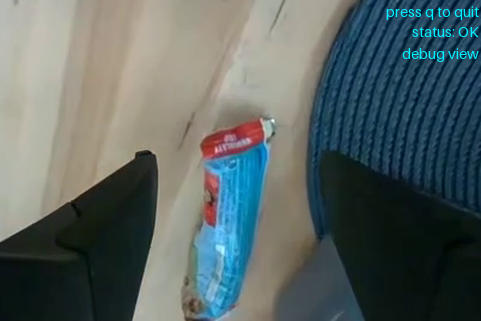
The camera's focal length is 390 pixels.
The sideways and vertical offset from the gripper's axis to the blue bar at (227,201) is 0 cm to the left and 5 cm down.
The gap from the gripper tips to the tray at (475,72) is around 12 cm.
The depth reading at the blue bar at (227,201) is 17 cm.
